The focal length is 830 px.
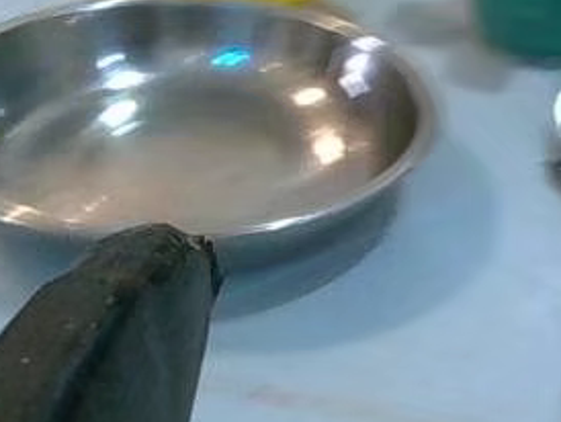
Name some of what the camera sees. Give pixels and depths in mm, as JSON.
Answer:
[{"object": "plate", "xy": [162, 117], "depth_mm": 304}]

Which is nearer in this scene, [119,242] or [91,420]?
[91,420]

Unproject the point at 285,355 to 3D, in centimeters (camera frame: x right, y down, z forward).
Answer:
(0.2, 3.6, 21.1)

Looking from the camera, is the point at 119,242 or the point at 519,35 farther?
the point at 519,35

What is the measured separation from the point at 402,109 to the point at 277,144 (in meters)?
0.04

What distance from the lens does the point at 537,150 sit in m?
0.30

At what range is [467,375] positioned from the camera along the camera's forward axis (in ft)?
0.68

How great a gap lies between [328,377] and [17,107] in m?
0.14

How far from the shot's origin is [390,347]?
0.21 m

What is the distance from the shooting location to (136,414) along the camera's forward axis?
7.7 cm

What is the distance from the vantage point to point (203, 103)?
0.31m

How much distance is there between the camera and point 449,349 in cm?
21.4

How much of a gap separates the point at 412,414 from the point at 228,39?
182 mm

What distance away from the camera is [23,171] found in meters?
0.27

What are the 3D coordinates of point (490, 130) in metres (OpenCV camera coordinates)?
(0.080, -0.031, 0.309)

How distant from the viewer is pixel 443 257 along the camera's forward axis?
0.25 meters

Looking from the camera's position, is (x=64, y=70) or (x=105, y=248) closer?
(x=105, y=248)
